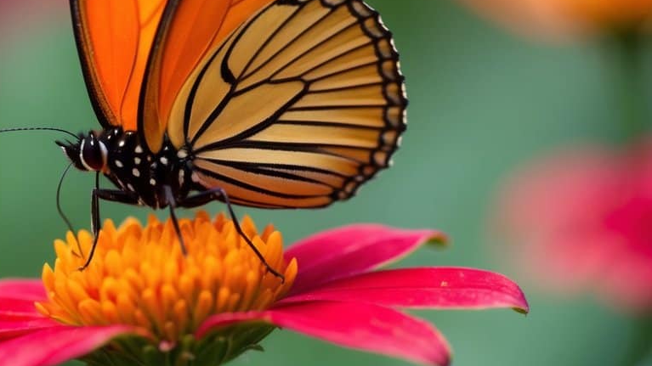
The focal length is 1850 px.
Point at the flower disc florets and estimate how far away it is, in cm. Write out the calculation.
Location: (167, 291)
Opposite edges: (36, 306), (292, 280)
Span in the image = √((292 − 36)² + (306 − 280)²) = 257 px
Physical span ≈ 2.5 cm
Depth = focal length × physical span / span in the image = 1850 × 2.5 / 257 = 18.0 cm
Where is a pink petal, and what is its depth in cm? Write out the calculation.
Location: (354, 328)
Opposite edges: (210, 318), (447, 342)
Span in the image = √((447 − 210)² + (342 − 318)²) = 238 px
Physical span ≈ 2.1 cm
Depth = focal length × physical span / span in the image = 1850 × 2.1 / 238 = 16.3 cm
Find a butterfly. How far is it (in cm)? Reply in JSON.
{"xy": [225, 36], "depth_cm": 21.2}
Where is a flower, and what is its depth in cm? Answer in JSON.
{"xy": [174, 306], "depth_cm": 17.8}
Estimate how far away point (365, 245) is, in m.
0.198
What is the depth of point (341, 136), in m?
0.215
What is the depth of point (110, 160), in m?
0.208
